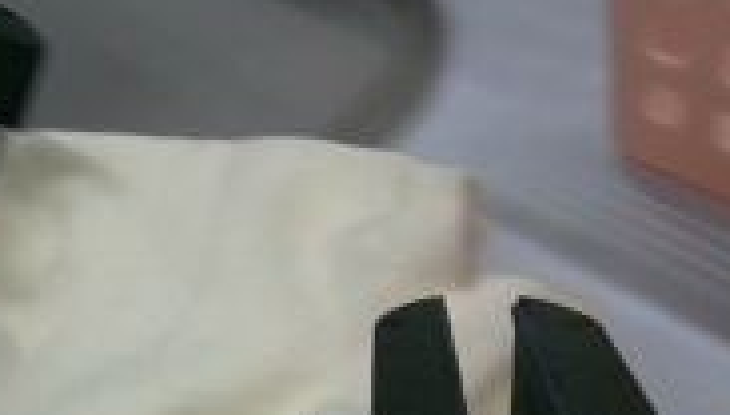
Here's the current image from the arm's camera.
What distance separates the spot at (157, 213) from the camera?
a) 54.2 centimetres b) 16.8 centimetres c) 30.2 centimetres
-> b)
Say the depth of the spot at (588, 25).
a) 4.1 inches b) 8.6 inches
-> b)
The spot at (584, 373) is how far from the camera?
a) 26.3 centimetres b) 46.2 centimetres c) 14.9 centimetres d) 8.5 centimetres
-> d)
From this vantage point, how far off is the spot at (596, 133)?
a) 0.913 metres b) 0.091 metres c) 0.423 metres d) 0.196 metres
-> d)
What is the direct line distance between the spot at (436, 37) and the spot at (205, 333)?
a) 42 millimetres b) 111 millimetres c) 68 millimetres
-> b)
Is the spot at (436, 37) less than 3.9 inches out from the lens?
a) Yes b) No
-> b)
